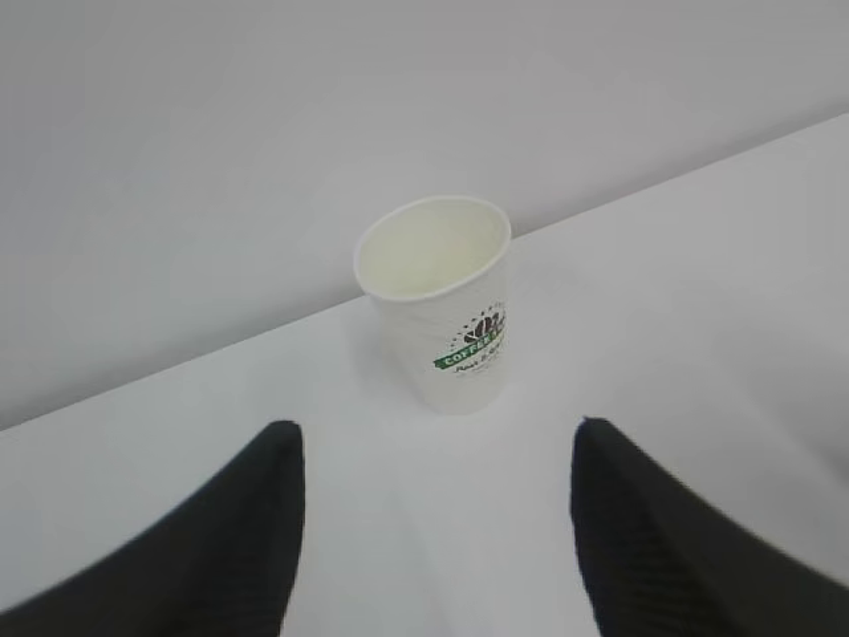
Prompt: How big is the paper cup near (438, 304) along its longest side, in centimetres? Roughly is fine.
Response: I make the paper cup near (438, 304) about 12 cm.

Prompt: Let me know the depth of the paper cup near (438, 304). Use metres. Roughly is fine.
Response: Maybe 0.32 m.

